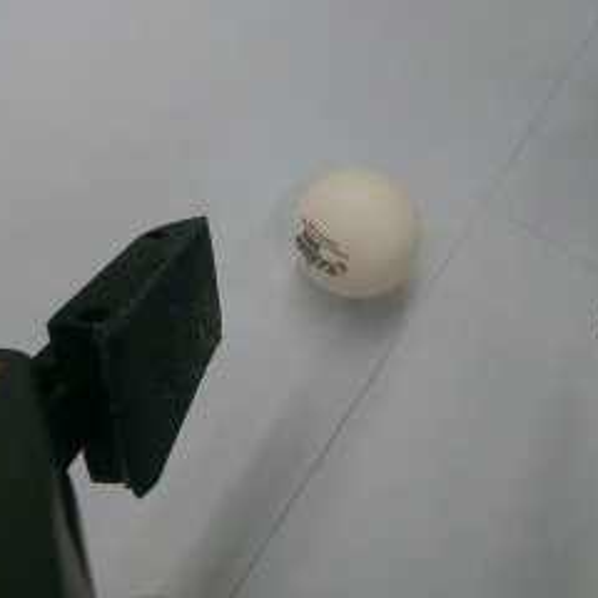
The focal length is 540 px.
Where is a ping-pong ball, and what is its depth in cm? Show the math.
Location: (357, 235)
Edge pixels: (357, 170), (357, 297)
Size in the image = 297 − 170 = 127 px
Actual size ≈ 3.7 cm
Distance = focal length × actual size ÷ size in the image = 540 × 3.7 ÷ 127 = 15.7 cm
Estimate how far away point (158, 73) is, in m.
0.217
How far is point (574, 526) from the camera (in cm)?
15.7
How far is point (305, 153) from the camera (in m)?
0.210
